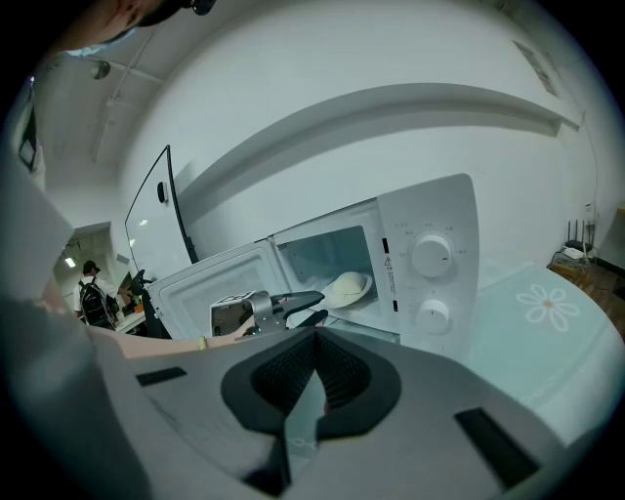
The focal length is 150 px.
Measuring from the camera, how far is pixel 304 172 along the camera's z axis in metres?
0.698

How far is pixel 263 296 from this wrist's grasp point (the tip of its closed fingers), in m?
0.127

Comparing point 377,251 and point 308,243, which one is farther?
point 308,243

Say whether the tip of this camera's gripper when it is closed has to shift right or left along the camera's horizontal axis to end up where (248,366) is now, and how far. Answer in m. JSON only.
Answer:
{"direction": "left", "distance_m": 0.024}

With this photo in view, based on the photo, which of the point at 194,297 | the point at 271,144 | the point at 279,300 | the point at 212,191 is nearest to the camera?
the point at 279,300

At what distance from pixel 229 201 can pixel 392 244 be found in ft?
3.191

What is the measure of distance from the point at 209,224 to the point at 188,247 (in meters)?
0.356

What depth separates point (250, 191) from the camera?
790 millimetres

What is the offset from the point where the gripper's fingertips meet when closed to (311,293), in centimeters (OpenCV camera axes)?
(0.2, 2.3, 14.9)

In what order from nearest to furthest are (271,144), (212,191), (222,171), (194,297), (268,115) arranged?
(194,297) < (268,115) < (271,144) < (222,171) < (212,191)

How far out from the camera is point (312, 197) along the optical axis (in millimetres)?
720

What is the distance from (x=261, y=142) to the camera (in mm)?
627

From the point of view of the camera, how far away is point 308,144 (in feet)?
2.156

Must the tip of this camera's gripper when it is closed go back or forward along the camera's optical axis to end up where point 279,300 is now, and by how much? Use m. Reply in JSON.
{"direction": "forward", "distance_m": 0.129}

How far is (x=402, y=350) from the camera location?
65 mm

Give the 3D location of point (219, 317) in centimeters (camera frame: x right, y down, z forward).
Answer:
(-15.6, 11.1, 20.7)

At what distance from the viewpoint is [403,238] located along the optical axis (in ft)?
0.473

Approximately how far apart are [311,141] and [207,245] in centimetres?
99.3

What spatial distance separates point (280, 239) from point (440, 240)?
1.157 ft

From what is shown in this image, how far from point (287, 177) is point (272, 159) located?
0.458 feet

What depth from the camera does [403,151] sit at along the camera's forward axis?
55.9 centimetres

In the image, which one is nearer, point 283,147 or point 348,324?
point 348,324

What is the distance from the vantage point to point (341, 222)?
23.5 cm

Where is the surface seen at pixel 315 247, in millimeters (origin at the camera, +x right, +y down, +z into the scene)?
(8, -11, 560)

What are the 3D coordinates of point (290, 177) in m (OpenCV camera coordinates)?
(-0.121, -0.382, 0.720)

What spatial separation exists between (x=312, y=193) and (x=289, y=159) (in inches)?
8.86
